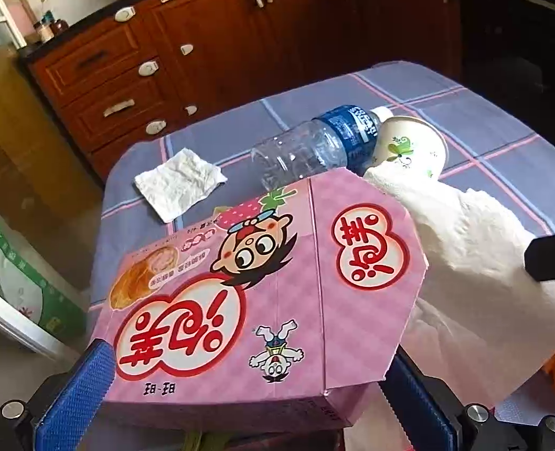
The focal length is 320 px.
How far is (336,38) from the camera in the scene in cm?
112.0

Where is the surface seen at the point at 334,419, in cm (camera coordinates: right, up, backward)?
(2.4, -7.4, -10.7)

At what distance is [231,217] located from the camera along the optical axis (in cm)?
19.0

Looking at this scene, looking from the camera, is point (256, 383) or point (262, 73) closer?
point (256, 383)

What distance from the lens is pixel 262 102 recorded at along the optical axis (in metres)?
0.493

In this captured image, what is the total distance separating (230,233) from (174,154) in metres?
0.314

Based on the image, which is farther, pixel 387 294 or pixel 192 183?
pixel 192 183

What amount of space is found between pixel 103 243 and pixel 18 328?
1.044 feet

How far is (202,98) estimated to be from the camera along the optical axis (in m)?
1.116

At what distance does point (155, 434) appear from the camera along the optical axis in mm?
182

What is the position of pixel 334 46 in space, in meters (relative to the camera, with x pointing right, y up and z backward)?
(0.242, 0.717, -1.141)

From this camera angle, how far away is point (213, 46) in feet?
3.310

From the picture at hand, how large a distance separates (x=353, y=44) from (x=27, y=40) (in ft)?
4.209

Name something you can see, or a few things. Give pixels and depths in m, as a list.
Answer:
- round table (487,114): 0.364 m
- green-and-white bag (0,256): 0.616 m

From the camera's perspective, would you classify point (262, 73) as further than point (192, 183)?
Yes

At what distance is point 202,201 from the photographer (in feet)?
1.150

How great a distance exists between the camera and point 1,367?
0.819 metres

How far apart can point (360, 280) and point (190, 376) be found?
77 mm
